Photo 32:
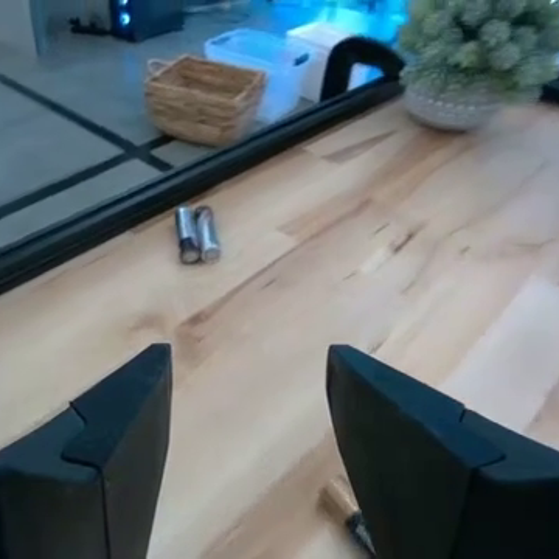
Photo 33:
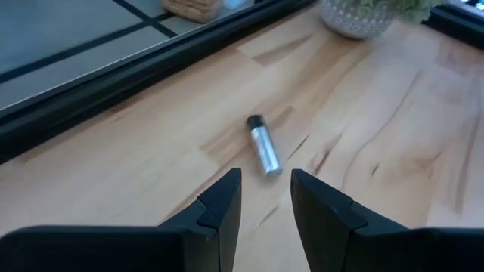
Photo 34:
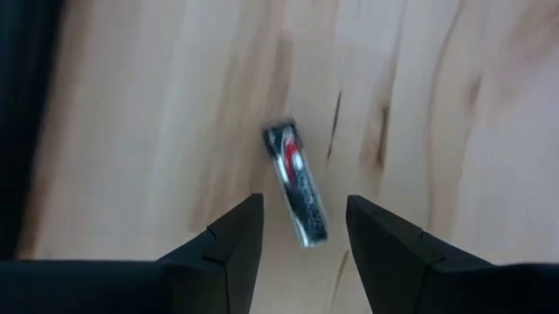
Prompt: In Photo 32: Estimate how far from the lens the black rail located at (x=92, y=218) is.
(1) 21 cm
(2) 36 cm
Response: 2

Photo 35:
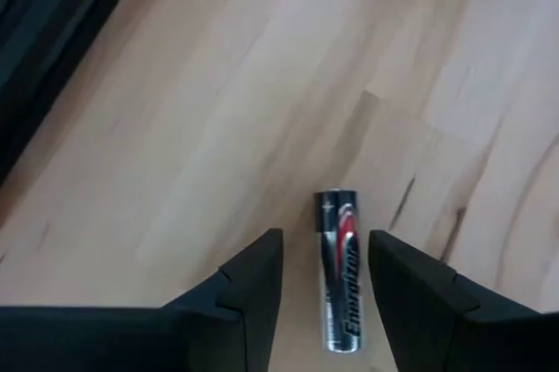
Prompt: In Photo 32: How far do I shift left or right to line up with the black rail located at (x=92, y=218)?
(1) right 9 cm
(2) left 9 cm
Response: 2

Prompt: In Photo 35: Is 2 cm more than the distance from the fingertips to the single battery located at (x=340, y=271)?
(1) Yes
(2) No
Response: 1

